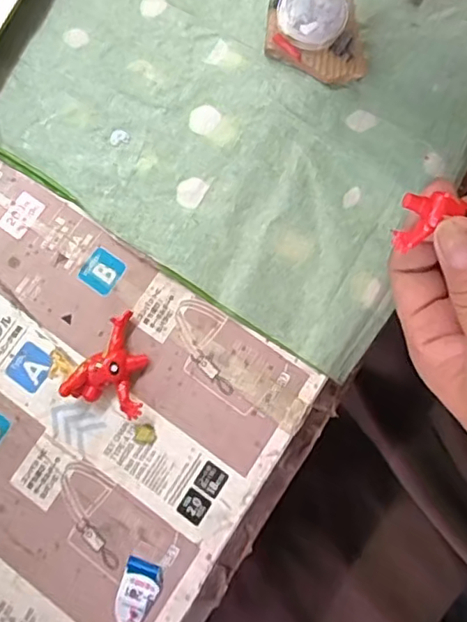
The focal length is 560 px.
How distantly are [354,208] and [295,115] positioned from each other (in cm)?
6.2

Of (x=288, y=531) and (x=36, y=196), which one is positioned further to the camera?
(x=288, y=531)

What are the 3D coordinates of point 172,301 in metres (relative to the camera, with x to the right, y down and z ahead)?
(-0.032, -0.009, 0.296)

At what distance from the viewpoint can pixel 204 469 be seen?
294 millimetres

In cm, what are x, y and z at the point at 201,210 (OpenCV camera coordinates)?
(-1.8, -5.8, 29.7)

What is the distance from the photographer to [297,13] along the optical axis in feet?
0.894

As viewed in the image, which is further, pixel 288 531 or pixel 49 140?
pixel 288 531

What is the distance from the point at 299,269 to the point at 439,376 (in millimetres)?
84

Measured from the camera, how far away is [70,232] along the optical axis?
0.976 ft

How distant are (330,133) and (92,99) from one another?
0.449 ft

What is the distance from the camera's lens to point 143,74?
0.299 meters

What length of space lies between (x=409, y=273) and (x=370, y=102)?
10.5cm

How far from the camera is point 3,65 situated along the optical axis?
0.982ft

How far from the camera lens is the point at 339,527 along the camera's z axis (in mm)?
440

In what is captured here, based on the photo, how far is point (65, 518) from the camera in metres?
0.294

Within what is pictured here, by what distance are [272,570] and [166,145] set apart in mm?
322

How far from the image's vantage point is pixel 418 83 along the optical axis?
29.9cm

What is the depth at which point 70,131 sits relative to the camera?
298mm

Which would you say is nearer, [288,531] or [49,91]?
[49,91]

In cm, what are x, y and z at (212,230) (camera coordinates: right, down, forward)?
(-1.1, -4.7, 29.6)

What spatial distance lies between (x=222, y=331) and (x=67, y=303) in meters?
0.083
